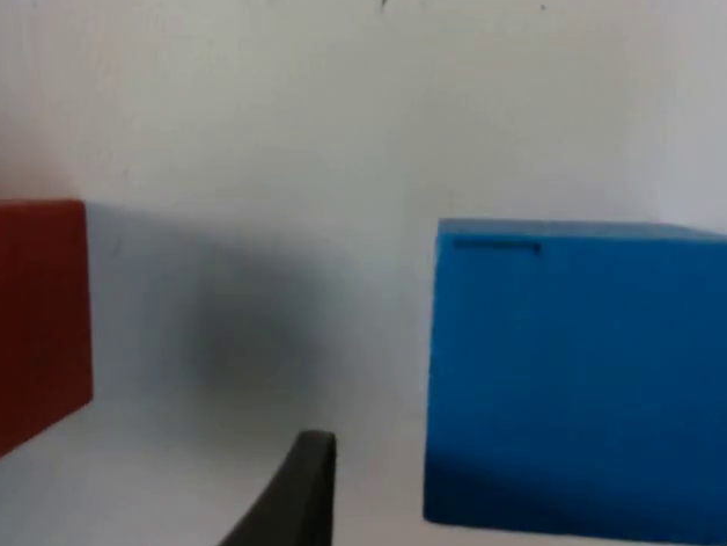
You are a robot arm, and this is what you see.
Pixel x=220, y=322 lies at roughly 17.5 centimeters from the camera.
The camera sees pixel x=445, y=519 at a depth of 11.8 centimeters.
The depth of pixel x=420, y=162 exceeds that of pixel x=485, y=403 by 4.9 centimeters.
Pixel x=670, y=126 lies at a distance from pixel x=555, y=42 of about 3.1 centimeters.
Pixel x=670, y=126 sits 15.7 centimeters from the camera.
